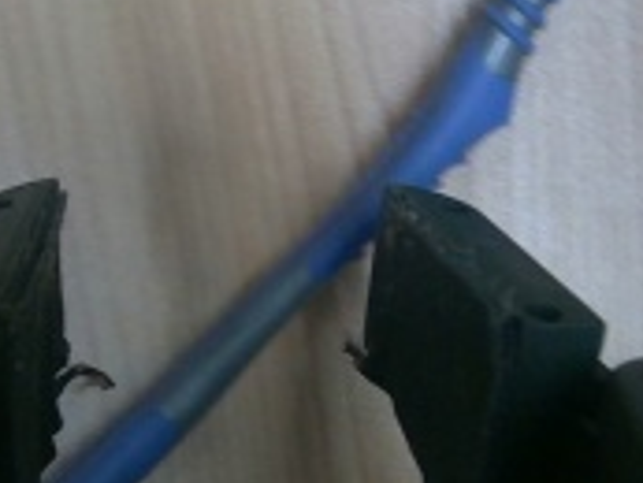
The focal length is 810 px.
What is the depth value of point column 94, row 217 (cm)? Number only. 12.6
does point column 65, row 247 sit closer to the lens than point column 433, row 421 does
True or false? False.
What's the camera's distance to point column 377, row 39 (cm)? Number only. 12.4
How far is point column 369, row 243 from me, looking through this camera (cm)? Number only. 12.7
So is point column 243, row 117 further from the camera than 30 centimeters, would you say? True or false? False.
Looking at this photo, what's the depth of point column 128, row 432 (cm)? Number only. 12.4
